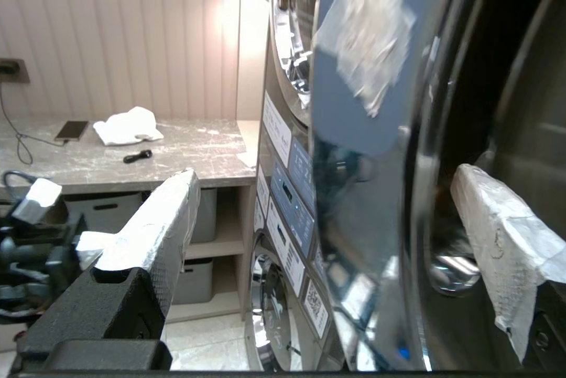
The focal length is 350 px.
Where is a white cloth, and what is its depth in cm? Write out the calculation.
Location: (127, 126)
Edges: (101, 140), (155, 120)
Size in pixels = sqrt((155 - 101)^2 + (140 - 120)^2) = 58 px
True size ≈ 20.8 cm
Depth = focal length * true size / size in pixels = 350 * 20.8 / 58 = 125.5 cm
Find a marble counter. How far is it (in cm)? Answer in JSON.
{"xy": [181, 157], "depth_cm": 126.0}
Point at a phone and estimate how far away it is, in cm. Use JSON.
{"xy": [70, 130], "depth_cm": 129.4}
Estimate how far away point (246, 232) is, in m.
1.451
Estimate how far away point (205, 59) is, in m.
1.397
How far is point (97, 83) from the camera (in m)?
1.338
